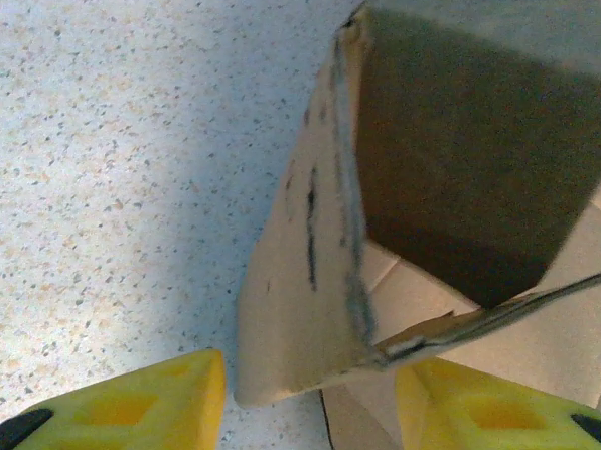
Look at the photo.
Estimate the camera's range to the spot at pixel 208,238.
The camera sees the spot at pixel 208,238 at a depth of 21.4 cm.

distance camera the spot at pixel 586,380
The estimated depth of the spot at pixel 586,380 from the camera is 25.9 cm.

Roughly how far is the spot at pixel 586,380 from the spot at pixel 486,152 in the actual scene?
As the crow flies, the spot at pixel 586,380 to the spot at pixel 486,152 is 27.9 cm.

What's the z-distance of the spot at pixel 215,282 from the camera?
The camera sees the spot at pixel 215,282 at a depth of 20.6 cm.

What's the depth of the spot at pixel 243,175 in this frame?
Judging by eye, the spot at pixel 243,175 is 23.4 cm from the camera.

